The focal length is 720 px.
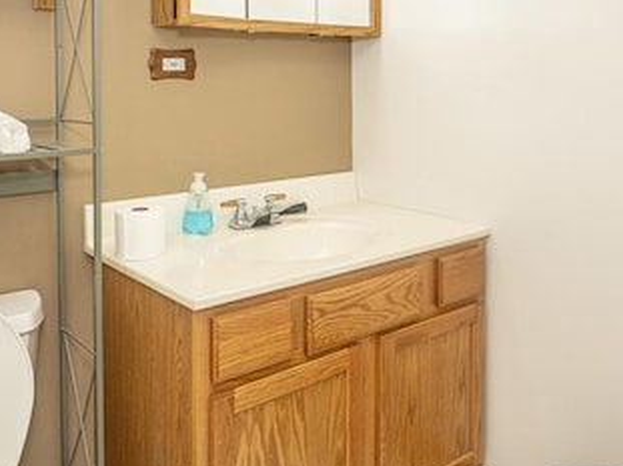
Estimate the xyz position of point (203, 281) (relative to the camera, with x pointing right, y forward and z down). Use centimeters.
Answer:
(-24, 157, 11)

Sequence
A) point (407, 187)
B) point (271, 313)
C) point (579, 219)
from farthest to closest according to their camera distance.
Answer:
point (407, 187)
point (579, 219)
point (271, 313)

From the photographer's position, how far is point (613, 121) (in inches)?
71.5

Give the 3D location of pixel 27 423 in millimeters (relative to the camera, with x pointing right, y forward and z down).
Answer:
(-625, 1554, 418)

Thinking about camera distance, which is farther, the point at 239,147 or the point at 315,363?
the point at 239,147

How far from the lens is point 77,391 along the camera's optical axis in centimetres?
189

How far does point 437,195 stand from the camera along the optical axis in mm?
2269

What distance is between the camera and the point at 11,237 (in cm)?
176

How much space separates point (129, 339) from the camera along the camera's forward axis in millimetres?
1721

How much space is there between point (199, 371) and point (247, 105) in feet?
3.26

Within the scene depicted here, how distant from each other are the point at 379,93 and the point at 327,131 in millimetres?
209

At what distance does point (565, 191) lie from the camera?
1934 millimetres

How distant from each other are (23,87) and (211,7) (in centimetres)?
53

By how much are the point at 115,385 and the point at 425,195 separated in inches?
43.9

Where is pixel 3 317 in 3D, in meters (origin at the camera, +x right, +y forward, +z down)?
(-0.66, 1.52, 0.18)

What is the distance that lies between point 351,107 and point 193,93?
639 millimetres

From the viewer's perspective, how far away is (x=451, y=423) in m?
2.09

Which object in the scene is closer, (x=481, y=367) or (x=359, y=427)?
(x=359, y=427)

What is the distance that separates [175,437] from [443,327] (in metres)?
0.84

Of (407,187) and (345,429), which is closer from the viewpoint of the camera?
(345,429)

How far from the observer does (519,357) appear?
2.11 m

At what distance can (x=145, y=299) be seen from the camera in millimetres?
1644

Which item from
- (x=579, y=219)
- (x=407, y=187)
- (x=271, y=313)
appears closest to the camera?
(x=271, y=313)
